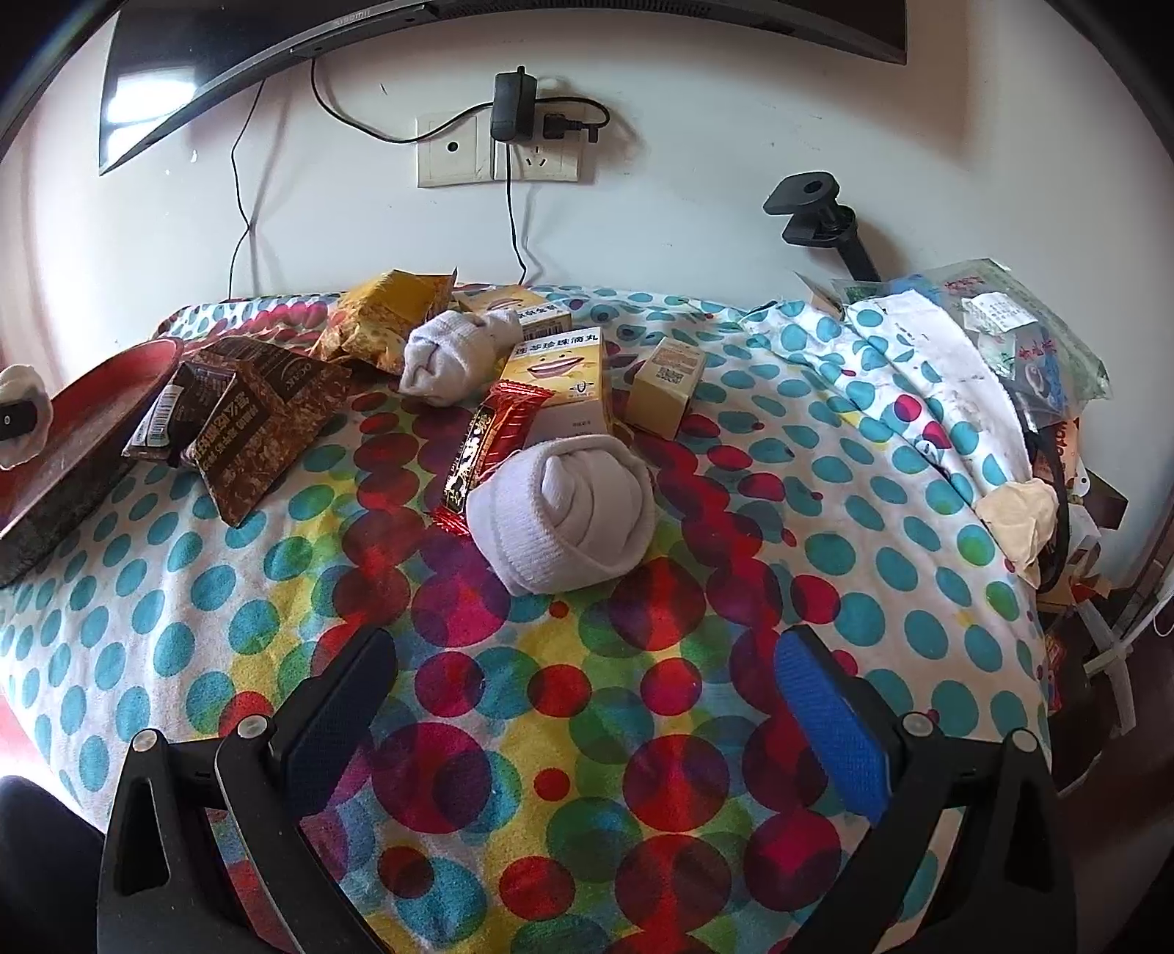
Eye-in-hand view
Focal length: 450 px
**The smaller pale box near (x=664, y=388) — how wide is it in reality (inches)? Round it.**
Around 1in.

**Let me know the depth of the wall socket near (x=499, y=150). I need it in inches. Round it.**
Around 13in.

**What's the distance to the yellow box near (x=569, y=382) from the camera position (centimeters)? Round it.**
Around 19cm.

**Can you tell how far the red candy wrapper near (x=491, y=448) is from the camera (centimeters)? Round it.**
Around 16cm.

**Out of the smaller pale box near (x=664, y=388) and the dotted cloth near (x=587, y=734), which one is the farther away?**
The smaller pale box.

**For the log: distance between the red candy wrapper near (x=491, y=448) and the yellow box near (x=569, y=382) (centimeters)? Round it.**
Around 5cm.

